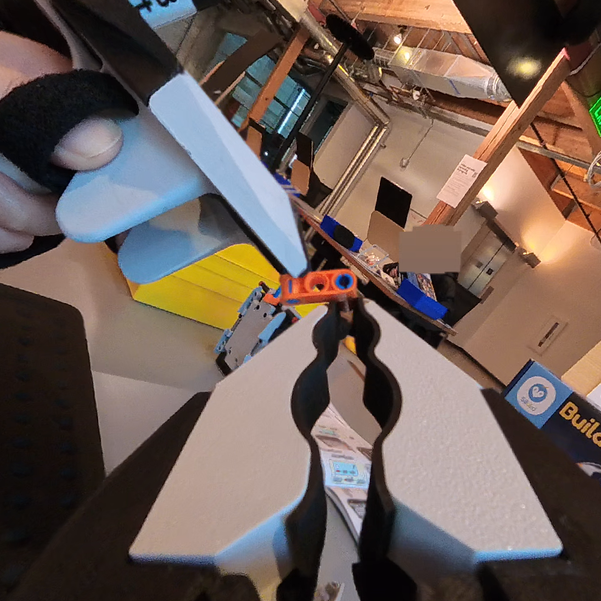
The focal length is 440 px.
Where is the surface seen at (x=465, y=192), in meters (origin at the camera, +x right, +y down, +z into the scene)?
(1.468, -0.902, 3.771)

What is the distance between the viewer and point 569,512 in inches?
2.42

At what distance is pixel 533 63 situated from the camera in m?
3.413

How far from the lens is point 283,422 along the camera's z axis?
0.282 ft

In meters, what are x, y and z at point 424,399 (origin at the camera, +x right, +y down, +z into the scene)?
(0.027, 0.021, 0.088)

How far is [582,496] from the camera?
0.210 ft

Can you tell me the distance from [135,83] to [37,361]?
0.891 feet

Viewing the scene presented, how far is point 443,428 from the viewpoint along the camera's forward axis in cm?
8.0

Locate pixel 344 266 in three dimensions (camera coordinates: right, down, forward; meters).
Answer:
(0.356, -0.218, 3.184)

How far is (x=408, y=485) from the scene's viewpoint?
0.228 feet

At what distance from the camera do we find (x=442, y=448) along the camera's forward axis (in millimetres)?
76

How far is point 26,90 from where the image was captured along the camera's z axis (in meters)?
0.144

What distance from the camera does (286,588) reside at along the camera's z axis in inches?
11.33

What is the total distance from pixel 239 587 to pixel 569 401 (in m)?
0.508
